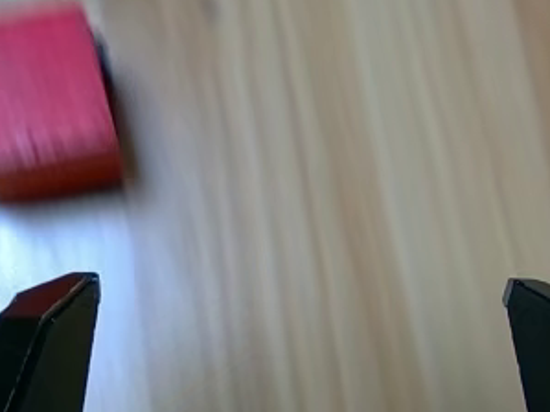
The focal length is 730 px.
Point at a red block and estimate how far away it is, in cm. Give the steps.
Pixel: (21, 72)
Edges: (12, 14), (47, 197)
Apparent size = sqrt((47 - 12)^2 + (197 - 14)^2) = 186 px
True size ≈ 5.0 cm
Distance = focal length * true size / apparent size = 730 * 5.0 / 186 = 19.6 cm
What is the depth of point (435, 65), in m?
0.24
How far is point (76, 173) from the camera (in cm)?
20.0
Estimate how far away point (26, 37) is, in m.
0.19
